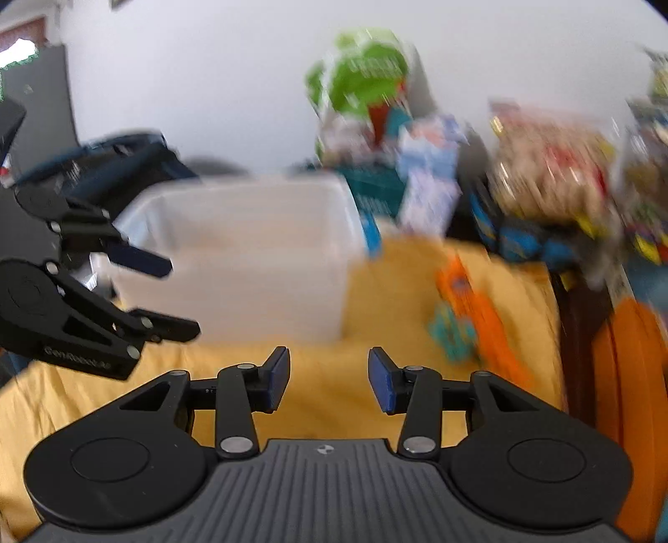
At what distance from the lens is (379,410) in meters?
0.28

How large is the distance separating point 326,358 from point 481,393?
10.69 inches

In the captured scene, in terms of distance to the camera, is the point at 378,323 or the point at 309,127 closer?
the point at 378,323

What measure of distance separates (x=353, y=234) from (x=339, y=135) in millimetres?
337

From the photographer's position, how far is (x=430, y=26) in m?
0.44

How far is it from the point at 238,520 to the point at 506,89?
0.68 m

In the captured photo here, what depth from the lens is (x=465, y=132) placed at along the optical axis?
0.47 meters

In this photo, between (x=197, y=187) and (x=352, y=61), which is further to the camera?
(x=352, y=61)

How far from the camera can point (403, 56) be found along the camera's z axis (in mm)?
481

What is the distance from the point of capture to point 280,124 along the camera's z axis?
76.1 centimetres

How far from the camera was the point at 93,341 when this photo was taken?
11.5 cm

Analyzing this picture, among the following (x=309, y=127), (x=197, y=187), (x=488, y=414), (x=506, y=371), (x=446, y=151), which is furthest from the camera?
(x=309, y=127)

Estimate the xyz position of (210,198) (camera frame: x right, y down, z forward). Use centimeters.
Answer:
(-15.9, -11.2, 37.5)

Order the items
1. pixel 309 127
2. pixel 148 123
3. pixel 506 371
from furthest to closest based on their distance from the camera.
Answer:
pixel 148 123 > pixel 309 127 > pixel 506 371

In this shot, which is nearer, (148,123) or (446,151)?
(446,151)

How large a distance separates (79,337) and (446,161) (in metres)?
0.52

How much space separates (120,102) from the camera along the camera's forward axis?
986mm

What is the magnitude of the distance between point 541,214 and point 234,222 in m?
0.46

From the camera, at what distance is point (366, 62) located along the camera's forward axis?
463 millimetres

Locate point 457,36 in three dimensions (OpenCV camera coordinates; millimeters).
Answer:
(245, -484, 427)

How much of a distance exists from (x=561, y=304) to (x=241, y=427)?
529 millimetres

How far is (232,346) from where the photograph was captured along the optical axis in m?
0.33

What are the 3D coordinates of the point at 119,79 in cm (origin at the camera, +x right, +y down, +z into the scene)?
(-93.6, -89.7, 90.5)
